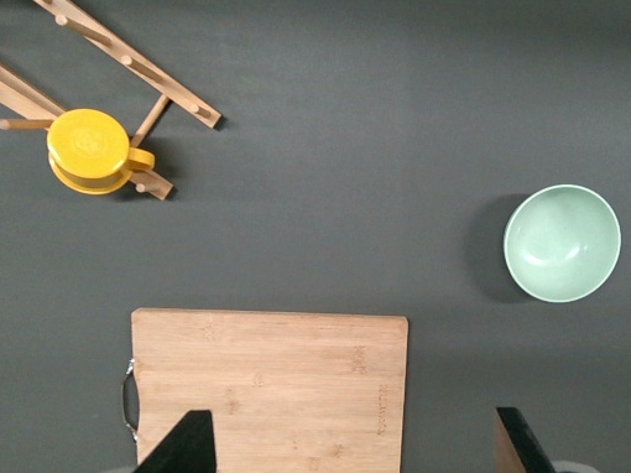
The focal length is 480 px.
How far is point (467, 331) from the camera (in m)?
0.605
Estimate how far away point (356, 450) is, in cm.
61.2
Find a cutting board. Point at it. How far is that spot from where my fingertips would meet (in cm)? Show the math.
Where the fingertips would meet: pixel (355, 439), depth ≈ 16.4 cm
Cutting board: pixel (301, 389), depth ≈ 59.4 cm
Forward = object depth - fingertip depth = 59.4 - 16.4 = 43.0 cm
Right of the fingertips ≈ -9.5 cm
Down from the fingertips ≈ 10.1 cm
Distance = √(forward² + right² + down²) = √(43.0² + (-9.5)² + 10.1²) = 45.2 cm
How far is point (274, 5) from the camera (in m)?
0.535
